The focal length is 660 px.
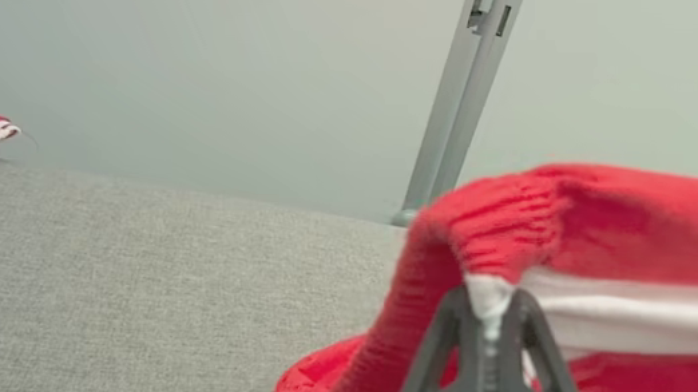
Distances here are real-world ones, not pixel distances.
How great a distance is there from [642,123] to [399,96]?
331 mm

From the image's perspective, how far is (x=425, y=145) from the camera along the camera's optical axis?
77.3 cm

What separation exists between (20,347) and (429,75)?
0.548m

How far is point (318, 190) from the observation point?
30.73 inches

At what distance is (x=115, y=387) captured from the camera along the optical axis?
26.3cm

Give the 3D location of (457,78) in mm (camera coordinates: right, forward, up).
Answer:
(126, 746, 133)

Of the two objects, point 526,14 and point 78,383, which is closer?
point 78,383

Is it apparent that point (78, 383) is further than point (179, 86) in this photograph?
No

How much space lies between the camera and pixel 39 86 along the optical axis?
693mm

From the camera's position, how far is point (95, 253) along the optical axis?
1.133ft

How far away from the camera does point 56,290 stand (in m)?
0.310

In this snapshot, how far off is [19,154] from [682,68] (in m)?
0.755

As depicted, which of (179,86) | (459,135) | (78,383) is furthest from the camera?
(459,135)

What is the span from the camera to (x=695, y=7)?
2.472ft

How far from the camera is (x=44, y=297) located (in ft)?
1.000

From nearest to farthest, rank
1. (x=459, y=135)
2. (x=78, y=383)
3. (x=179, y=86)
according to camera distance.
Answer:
(x=78, y=383) → (x=179, y=86) → (x=459, y=135)

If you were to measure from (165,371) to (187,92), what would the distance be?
47.8 centimetres

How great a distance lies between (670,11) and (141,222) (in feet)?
2.170

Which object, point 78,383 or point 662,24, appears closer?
point 78,383

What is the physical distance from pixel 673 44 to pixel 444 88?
0.974ft

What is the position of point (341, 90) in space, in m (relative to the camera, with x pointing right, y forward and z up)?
(-0.003, 0.732, 0.113)

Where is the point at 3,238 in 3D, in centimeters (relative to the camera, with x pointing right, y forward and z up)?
(-16.1, 34.1, -2.2)

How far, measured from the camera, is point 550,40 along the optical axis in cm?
75.1
